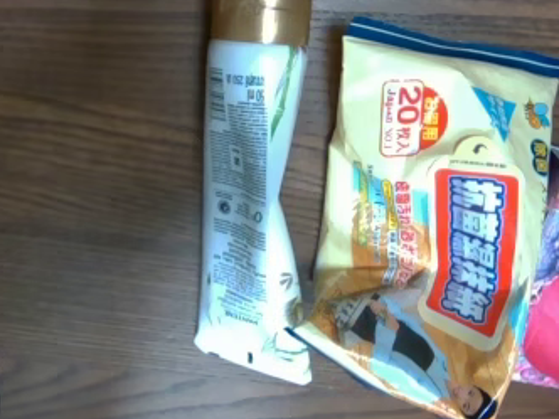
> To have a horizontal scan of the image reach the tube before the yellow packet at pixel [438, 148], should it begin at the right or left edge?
left
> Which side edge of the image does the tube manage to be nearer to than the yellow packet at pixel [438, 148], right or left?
left
